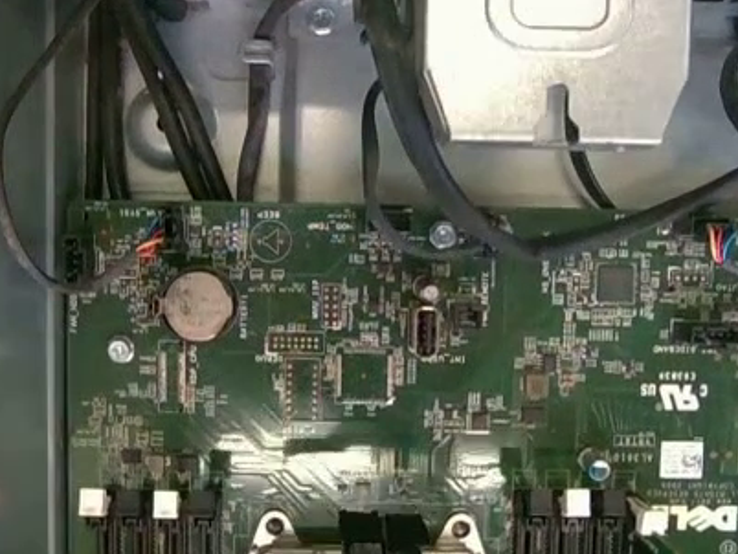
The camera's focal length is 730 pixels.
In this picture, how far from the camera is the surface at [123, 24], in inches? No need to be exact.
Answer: 8 inches.
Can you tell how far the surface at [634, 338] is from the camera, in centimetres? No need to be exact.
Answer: Maybe 22 centimetres.
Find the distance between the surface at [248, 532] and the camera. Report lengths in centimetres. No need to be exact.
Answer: Estimated at 22 centimetres.
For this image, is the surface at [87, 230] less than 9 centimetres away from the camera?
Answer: no
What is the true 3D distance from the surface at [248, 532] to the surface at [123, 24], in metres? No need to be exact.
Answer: Roughly 0.16 metres.
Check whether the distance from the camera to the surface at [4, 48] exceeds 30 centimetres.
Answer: no
